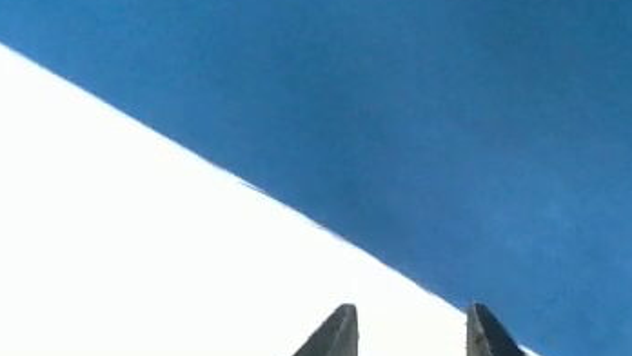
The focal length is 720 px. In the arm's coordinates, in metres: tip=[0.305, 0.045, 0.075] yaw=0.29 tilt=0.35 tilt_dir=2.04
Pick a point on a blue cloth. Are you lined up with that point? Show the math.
Blue cloth: pixel (587, 48)
Going straight down, the gripper lands at: (427, 188)
Gap right in the image ≈ 0.039 m
Gap up in the image ≈ 0.041 m
Image right, in the arm's axes = (cos(yaw), sin(yaw)) = (cos(0.29), sin(0.29)) = (0.958, 0.286)
Image up, in the arm's axes = (-sin(yaw), cos(yaw)) = (-0.286, 0.958)
Move = gap right · image right + gap up · image up = 0.039 · (0.958, 0.286) + 0.041 · (-0.286, 0.958) = (0.026, 0.050) m
Goal = tip + move = (0.305, 0.045) + (0.026, 0.050) = (0.331, 0.095) m
Length of the move = √(0.026² + 0.050²) = 0.056 m
Lined up (within 0.02 m)? 0.056 ≥ 0.02, so no
